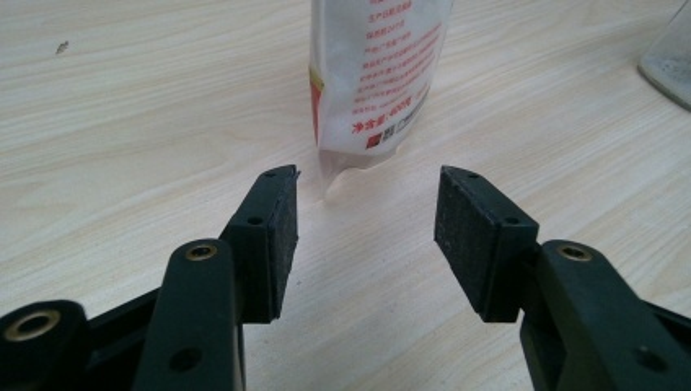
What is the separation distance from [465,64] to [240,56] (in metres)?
0.162

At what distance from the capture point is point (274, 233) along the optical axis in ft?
0.260

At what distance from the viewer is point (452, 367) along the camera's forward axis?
0.134 m

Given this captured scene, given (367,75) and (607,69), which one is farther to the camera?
(607,69)

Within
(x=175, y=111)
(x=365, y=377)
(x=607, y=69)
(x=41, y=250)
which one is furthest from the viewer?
(x=607, y=69)

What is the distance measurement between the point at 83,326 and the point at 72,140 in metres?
0.174

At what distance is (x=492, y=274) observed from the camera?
3.16 inches

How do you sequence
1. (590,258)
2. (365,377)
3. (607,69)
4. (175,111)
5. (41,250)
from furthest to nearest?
(607,69), (175,111), (41,250), (365,377), (590,258)

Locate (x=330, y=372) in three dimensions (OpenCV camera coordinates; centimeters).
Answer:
(-0.6, 6.5, 13.1)

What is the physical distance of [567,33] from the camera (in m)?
0.298

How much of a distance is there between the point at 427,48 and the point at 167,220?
0.462ft

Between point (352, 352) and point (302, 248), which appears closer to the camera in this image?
point (352, 352)

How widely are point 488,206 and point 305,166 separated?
0.393 feet

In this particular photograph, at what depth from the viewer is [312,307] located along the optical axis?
0.145 metres

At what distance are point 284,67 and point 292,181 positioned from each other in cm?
16.3

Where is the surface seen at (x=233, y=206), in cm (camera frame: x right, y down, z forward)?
(-5.4, 0.5, 17.1)

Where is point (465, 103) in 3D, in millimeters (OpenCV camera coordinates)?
(78, -61, 231)

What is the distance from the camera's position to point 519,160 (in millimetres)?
203

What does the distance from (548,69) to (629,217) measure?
133mm

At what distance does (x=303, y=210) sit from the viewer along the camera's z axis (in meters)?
0.172

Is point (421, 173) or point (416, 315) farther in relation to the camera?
point (421, 173)

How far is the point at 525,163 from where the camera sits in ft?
0.663

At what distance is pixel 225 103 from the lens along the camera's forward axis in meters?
0.215
